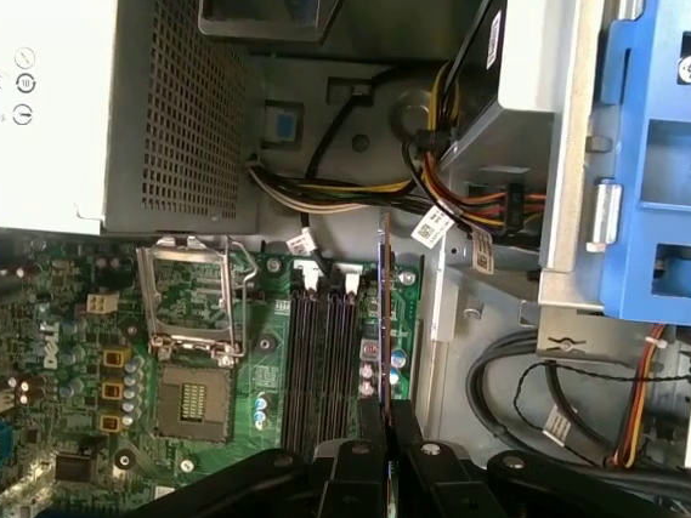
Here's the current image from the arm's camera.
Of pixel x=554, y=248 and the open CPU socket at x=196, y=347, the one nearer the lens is pixel x=554, y=248.
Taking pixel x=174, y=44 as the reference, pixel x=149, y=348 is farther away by 114 mm.
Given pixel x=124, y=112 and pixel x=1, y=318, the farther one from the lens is pixel x=1, y=318.
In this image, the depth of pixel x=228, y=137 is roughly 209 mm.
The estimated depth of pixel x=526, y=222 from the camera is 236 mm.
